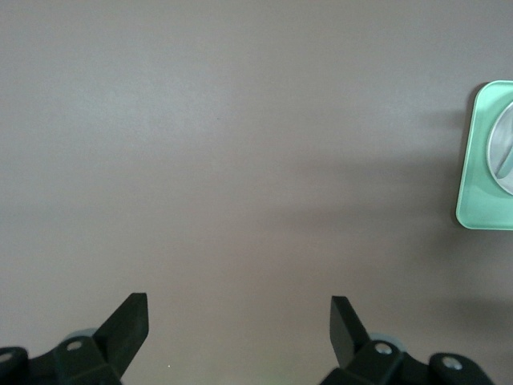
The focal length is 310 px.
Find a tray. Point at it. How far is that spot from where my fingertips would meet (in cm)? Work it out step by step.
Where the fingertips would meet: pixel (239, 313), depth ≈ 16.4 cm
Tray: pixel (482, 172), depth ≈ 56.1 cm
Ahead = object depth - fingertip depth = 56.1 - 16.4 = 39.7 cm
Right of the fingertips ≈ 41.7 cm
Down from the fingertips ≈ -10.4 cm
Straight-line distance = √(ahead² + right² + down²) = √(39.7² + 41.7² + (-10.4)²) = 58.5 cm
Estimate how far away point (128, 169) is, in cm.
55.5
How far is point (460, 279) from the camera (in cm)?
60.7
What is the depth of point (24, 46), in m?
0.51
